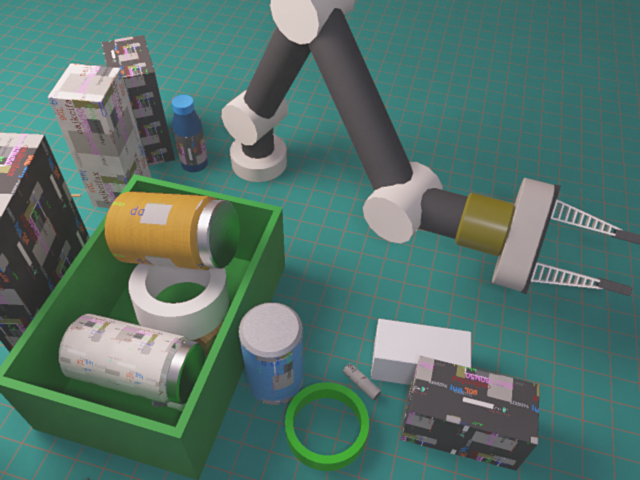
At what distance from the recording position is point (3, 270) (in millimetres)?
591

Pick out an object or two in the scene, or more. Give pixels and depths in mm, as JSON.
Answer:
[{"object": "bottle", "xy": [189, 134], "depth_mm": 874}, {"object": "box", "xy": [99, 130], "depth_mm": 761}]

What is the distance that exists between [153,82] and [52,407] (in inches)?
18.21

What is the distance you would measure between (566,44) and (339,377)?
0.87 m

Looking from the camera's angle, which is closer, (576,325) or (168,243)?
(168,243)

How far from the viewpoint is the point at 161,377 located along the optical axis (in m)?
0.61

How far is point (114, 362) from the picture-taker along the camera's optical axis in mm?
618

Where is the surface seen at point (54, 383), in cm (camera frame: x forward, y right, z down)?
(67.0, -30.1, 16.3)

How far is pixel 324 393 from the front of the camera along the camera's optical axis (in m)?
0.69

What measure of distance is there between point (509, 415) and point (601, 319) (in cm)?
25.4

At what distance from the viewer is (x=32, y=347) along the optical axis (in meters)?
0.61

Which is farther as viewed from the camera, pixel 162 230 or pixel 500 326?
pixel 500 326

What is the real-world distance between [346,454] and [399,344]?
0.14 meters

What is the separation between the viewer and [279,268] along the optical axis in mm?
786

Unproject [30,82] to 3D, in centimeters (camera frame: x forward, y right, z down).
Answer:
(107.4, -52.6, -28.6)

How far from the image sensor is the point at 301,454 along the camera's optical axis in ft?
2.06

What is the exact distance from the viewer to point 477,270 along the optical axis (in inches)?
32.24

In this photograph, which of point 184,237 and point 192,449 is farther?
point 184,237
